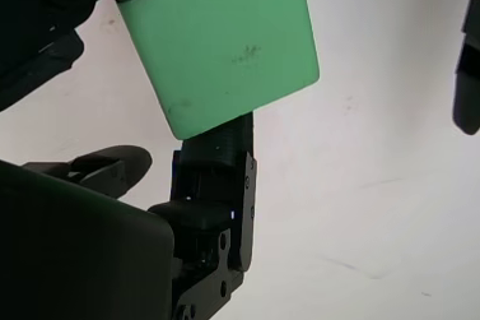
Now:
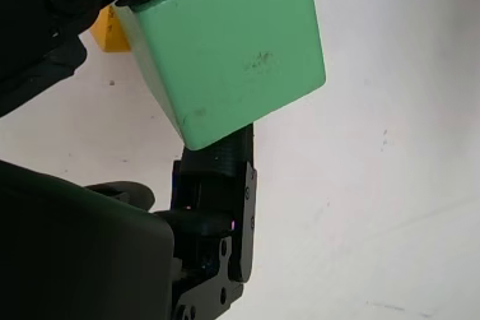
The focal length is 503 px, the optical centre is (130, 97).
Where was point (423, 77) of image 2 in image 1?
[388, 52]
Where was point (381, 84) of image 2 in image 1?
[350, 54]
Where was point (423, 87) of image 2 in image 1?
[388, 61]
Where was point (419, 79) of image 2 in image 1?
[385, 54]
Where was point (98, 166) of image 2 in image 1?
[92, 95]
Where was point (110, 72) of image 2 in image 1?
[110, 11]
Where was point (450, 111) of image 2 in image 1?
[411, 87]
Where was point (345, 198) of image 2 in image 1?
[309, 155]
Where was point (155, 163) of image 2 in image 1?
[142, 99]
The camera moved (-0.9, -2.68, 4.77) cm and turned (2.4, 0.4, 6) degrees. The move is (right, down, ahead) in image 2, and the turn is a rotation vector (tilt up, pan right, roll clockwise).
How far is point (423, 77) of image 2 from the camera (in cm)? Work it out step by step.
Same point in image 1: (388, 52)
Lens distortion: small
Without the rotation = (388, 52) rotated by (-2.4, -0.4, -6) degrees = (378, 47)
Parallax in x = 378 − 423 = -45 px
Pixels from centre = 378 − 130 = 248 px
Depth = (focal length × move right − pixels from centre × move ahead) / parallax = (503 × (-0.9) − 248 × 4.77) / (-45) = (-452.7 − 1182.96) / (-45) = -1635.66 / (-45) = 36.3 cm
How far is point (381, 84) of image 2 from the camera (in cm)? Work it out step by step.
Same point in image 1: (350, 54)
Lens distortion: small
Without the rotation = (350, 54) rotated by (-2.4, -0.4, -6) degrees = (340, 53)
Parallax in x = 340 − 381 = -41 px
Pixels from centre = 340 − 130 = 210 px
Depth = (focal length × move right − pixels from centre × move ahead) / parallax = (503 × (-0.9) − 210 × 4.77) / (-41) = (-452.7 − 1001.7) / (-41) = -1454.4 / (-41) = 35.5 cm
